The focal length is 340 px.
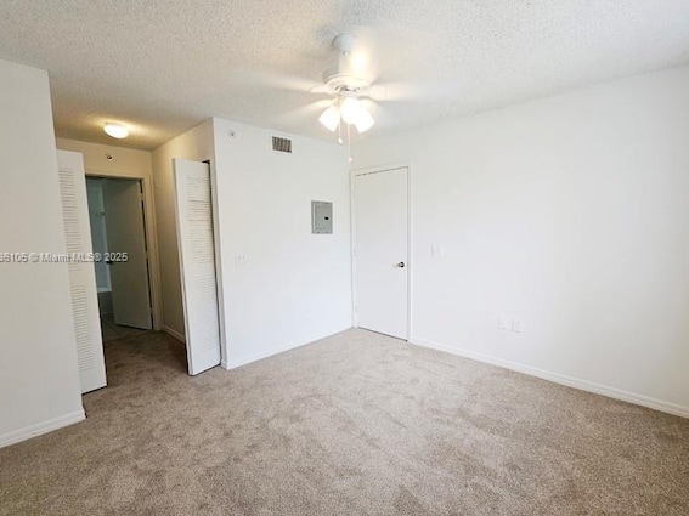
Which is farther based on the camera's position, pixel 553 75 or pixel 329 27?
pixel 553 75

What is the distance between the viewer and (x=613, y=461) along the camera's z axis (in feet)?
6.23

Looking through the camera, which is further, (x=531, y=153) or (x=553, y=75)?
(x=531, y=153)

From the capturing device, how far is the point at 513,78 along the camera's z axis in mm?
2409

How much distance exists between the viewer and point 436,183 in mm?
3566

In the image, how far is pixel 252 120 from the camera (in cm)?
336

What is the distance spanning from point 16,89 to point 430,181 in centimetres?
334

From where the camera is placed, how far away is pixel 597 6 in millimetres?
1597

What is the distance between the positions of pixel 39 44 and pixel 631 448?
14.0 ft

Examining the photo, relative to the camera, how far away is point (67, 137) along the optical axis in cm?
399

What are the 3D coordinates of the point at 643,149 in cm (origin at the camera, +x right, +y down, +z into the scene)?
(214, -77, 232)

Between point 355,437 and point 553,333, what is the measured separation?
1939 mm

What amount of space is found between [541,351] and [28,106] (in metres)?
4.31

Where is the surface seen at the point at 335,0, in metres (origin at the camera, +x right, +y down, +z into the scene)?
(-0.04, -1.21, 1.59)

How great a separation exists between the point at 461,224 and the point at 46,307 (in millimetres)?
3466

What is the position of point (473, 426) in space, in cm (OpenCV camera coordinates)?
(90, 117, 230)

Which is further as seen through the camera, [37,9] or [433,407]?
[433,407]

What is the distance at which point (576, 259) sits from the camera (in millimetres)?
2684

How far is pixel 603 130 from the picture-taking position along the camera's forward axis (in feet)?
8.13

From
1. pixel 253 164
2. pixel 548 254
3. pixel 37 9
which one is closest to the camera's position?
pixel 37 9

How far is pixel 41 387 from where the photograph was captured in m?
2.44

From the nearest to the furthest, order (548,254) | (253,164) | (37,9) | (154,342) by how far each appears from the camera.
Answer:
(37,9) → (548,254) → (253,164) → (154,342)

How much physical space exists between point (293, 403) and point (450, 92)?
279 cm
